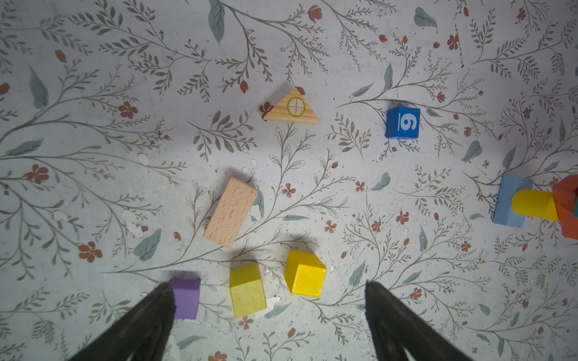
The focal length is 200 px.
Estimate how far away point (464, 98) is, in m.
0.248
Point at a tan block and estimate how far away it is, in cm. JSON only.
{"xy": [233, 207], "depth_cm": 19.5}
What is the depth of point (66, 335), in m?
0.190
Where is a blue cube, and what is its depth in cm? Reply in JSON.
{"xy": [402, 128], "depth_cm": 21.9}
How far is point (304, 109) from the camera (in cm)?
19.9
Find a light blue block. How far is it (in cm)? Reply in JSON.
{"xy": [506, 217], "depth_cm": 25.7}
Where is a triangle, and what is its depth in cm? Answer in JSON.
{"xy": [293, 110], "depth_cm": 19.8}
